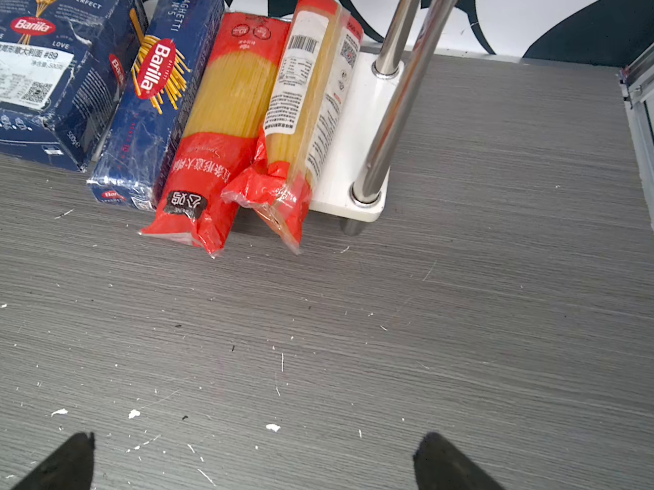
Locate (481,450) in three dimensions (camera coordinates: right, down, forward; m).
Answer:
(0.135, 0.175, 0.331)

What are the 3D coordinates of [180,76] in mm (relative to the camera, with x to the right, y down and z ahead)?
(-151, -162, 324)

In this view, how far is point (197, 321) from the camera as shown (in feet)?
1.085

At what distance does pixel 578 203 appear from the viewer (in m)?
0.453

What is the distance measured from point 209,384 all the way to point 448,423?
22.9 centimetres

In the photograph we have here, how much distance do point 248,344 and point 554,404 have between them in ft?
0.961

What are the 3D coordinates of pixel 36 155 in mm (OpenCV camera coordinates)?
(-287, -84, 281)

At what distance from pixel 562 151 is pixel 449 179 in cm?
14.6

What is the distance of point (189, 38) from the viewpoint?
1.127ft

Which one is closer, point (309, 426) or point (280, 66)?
point (309, 426)

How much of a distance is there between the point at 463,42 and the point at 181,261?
0.500 meters

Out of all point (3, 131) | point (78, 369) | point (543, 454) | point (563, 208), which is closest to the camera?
point (3, 131)

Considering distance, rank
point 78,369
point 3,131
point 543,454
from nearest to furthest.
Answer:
point 3,131 < point 78,369 < point 543,454

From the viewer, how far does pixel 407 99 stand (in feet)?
0.744

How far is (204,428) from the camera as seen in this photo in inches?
11.59

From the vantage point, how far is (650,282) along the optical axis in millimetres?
425

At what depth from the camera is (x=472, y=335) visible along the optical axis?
14.63 inches

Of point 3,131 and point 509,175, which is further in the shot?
point 509,175

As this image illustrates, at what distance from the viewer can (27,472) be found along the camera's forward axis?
252mm

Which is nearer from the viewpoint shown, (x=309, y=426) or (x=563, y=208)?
(x=309, y=426)

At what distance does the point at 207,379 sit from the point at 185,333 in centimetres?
5.0

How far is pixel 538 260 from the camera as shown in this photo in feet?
1.366

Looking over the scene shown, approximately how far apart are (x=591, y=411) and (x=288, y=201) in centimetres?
33.6
